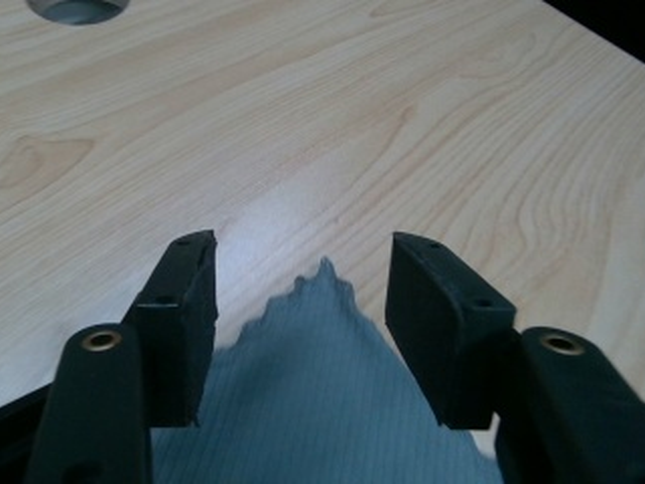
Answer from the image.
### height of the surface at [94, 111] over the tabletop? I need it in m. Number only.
0.000

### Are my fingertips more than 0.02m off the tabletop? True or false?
True

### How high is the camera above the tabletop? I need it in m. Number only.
0.138

